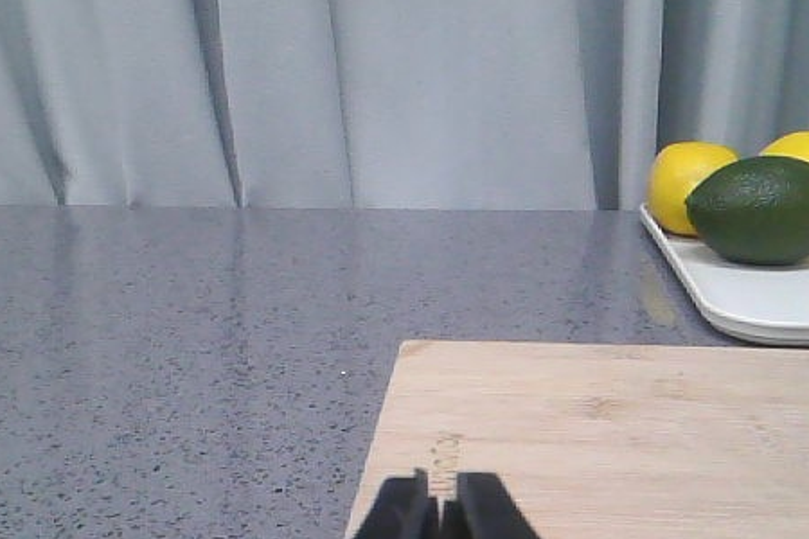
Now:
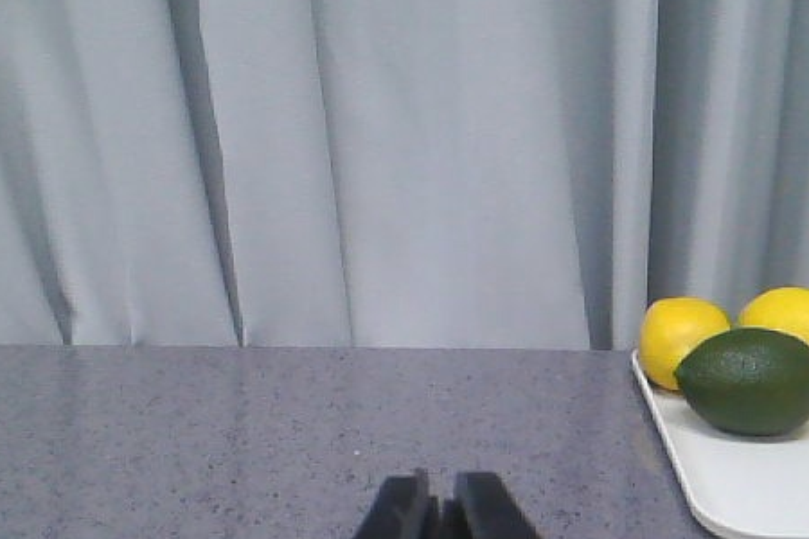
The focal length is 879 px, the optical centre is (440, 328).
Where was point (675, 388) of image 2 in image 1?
[686, 231]
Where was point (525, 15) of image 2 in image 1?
out of view
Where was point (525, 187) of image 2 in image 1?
[531, 36]
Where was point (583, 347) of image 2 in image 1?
[591, 207]
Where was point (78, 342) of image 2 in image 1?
[73, 202]
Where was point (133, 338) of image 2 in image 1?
[129, 198]
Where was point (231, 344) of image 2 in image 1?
[229, 204]
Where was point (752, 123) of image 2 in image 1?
out of view
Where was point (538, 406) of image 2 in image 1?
[544, 251]
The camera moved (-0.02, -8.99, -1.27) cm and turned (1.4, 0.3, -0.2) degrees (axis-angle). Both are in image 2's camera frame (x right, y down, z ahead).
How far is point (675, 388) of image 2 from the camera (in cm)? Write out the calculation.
Same point in image 1: (686, 231)
Lens distortion: small
Without the rotation = (686, 231) rotated by (-1.4, -0.3, 0.2) degrees = (681, 254)
Parallax in y = 254 - 388 = -134 px
Pixels from centre = 254 - 328 = -74 px
Depth = (focal length × move down - pixels from centre × move ahead) / parallax = (879 × (-8.99) - (-74) × (-1.27)) / (-134) = (-7902.21 - 93.98) / (-134) = -7996.19 / (-134) = 59.7 cm
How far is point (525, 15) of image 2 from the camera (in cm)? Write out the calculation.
Same point in image 1: out of view, so can't triangulate
Estimated depth ≈ 61.7 cm
